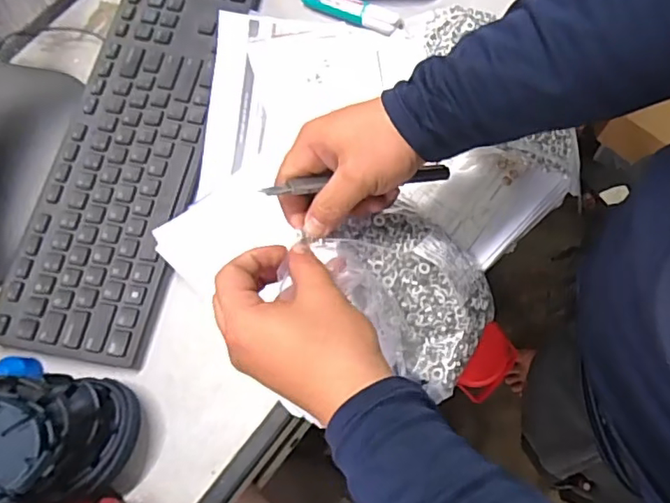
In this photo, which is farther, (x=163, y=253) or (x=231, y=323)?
(x=163, y=253)

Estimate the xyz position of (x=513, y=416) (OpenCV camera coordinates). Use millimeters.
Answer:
(365, 329, 1101)

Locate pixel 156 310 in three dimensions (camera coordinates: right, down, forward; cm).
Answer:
(-14.2, 4.7, 52.1)

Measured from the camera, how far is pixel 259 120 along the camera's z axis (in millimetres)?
541

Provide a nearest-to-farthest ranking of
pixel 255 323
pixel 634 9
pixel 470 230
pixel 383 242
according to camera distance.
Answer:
1. pixel 634 9
2. pixel 255 323
3. pixel 383 242
4. pixel 470 230

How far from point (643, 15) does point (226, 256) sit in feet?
1.26

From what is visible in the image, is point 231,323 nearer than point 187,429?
Yes

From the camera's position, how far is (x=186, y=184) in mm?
540

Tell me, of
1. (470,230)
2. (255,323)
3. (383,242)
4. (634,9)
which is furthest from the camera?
(470,230)

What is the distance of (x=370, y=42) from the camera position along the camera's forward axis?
0.53 m

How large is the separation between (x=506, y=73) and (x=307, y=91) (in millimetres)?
260

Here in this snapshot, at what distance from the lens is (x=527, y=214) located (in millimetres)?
471

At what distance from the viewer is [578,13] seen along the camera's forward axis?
27.4cm

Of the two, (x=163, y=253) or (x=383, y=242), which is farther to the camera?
(x=163, y=253)

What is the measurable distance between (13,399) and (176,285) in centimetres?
13.1

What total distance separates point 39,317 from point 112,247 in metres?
0.08

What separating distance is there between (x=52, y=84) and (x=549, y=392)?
1.858ft

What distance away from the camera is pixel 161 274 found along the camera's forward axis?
52.2cm

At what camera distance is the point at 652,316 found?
0.860 feet

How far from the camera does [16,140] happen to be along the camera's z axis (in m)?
0.59

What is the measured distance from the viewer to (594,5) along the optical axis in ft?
0.88

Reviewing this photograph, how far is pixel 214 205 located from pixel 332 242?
0.17 meters

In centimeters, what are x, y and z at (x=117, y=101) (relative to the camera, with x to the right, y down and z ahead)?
(-19.2, -14.1, 56.3)
